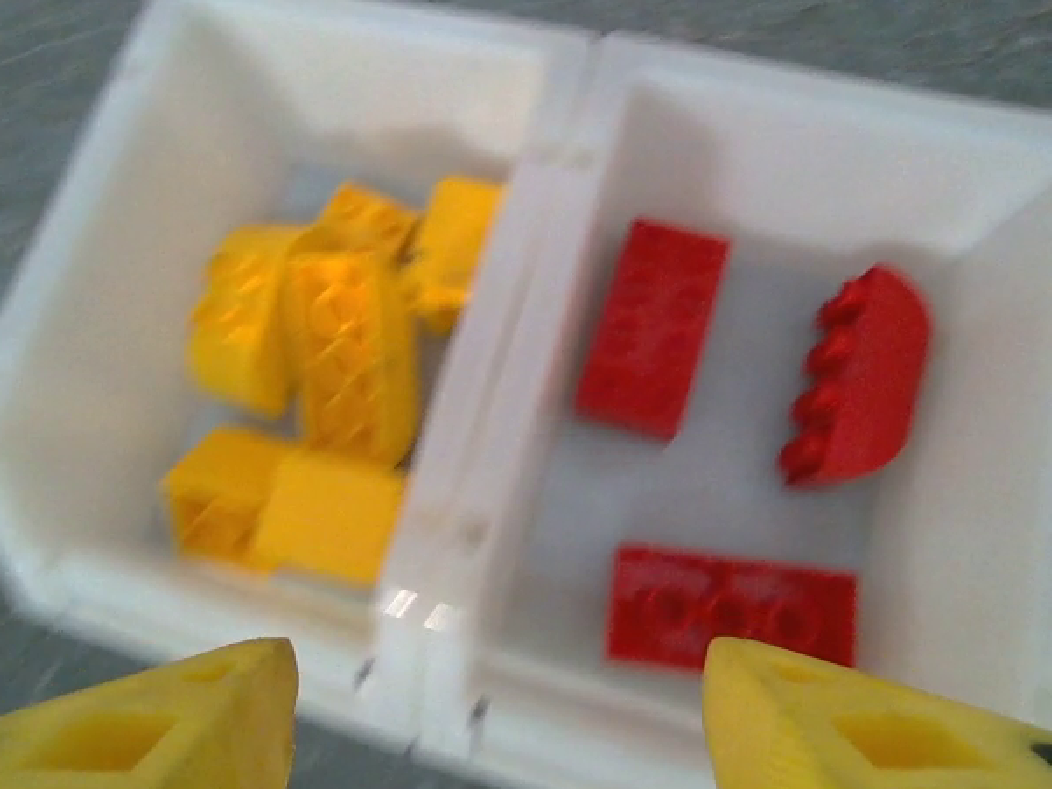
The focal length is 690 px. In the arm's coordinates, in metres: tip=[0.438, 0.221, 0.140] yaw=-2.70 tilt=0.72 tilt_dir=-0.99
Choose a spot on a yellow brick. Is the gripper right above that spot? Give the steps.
Yellow brick: at (329, 516)
Going straight down, the gripper lands at: (548, 631)
Gap right in the picture: about -0.058 m
Gap up in the picture: about 0.031 m
Picture right, in the arm's axes = (cos(yaw), sin(yaw)) = (cos(-2.70), sin(-2.70)) = (-0.904, -0.427)
Picture up, in the arm's axes = (-sin(yaw), cos(yaw)) = (0.427, -0.904)
Move = gap right * picture right + gap up * picture up = -0.058 * (-0.904, -0.427) + 0.031 * (0.427, -0.904) = (0.066, -0.003) m
Goal = tip + move = (0.438, 0.221) + (0.066, -0.003) = (0.504, 0.218) m
Length of the move = sqrt(0.066^2 + (-0.003)^2) = 0.066 m
Lined up (within 0.02 m)? 0.066 >= 0.02, so no
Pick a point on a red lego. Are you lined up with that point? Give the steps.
Red lego: at (650, 340)
Going straight down, the gripper lands at: (548, 631)
Gap right in the picture: about 0.033 m
Gap up in the picture: about 0.083 m
Picture right, in the arm's axes = (cos(yaw), sin(yaw)) = (cos(-2.70), sin(-2.70)) = (-0.904, -0.427)
Picture up, in the arm's axes = (-sin(yaw), cos(yaw)) = (0.427, -0.904)
Move = gap right * picture right + gap up * picture up = 0.033 * (-0.904, -0.427) + 0.083 * (0.427, -0.904) = (0.006, -0.089) m
Goal = tip + move = (0.438, 0.221) + (0.006, -0.089) = (0.444, 0.132) m
Length of the move = sqrt(0.006^2 + (-0.089)^2) = 0.089 m
Lined up (within 0.02 m)? 0.089 >= 0.02, so no
